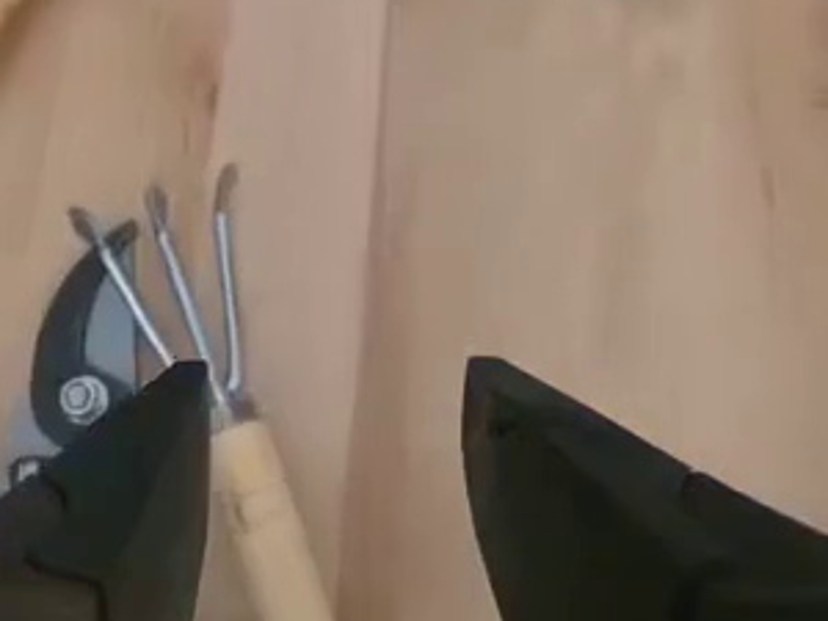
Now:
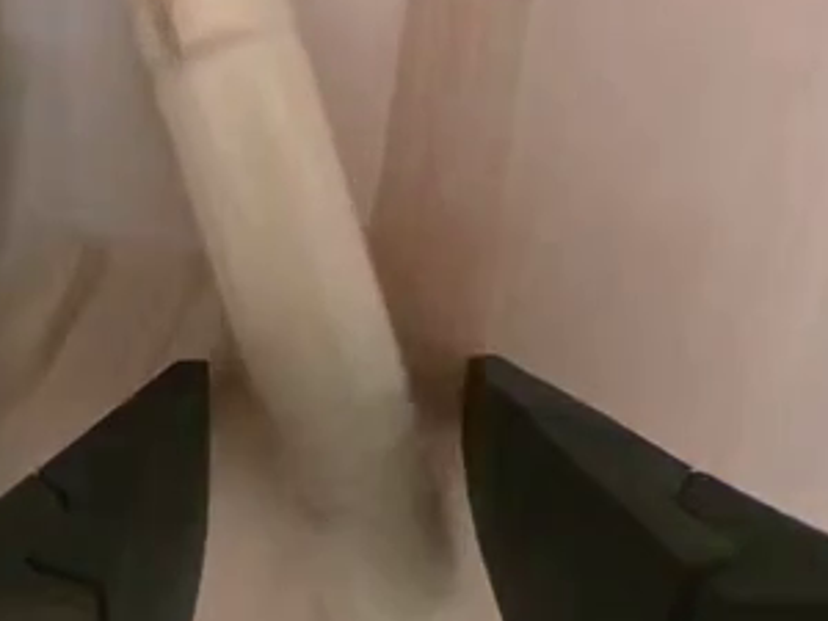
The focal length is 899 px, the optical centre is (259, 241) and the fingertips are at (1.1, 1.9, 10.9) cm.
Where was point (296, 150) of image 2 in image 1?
[297, 569]
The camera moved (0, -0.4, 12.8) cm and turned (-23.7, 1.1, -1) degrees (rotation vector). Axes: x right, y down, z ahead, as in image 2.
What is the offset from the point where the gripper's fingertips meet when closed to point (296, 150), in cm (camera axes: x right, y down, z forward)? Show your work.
Match in image 1: (297, 569)
Lens distortion: small, but the parallax is too slight for a reliable depth
Estimated depth ≈ 9.3 cm
Right of the camera = (x − centre x) × depth ÷ focal length = (296 − 259) × 9.3 ÷ 899 = 0.4 cm
Down from the camera = (y − centre y) × depth ÷ focal length = (150 − 241) × 9.3 ÷ 899 = -0.9 cm
From the fingertips = (right, down, depth) − fingertips = (0.4, -0.9, 9.3) − (1.1, 1.9, 10.9) = (-0.7, -2.8, -1.6) cm
Is that point where the fingertips would close? no
